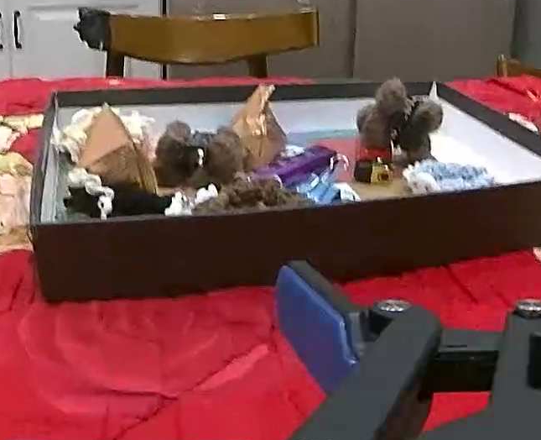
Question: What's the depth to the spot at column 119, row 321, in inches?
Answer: 10.1

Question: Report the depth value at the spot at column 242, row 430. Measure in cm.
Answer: 20.8

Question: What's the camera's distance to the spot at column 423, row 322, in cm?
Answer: 10.3

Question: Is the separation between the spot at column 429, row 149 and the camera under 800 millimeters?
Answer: yep

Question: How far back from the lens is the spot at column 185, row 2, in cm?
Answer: 135.9

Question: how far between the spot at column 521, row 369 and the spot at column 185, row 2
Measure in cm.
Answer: 139.1

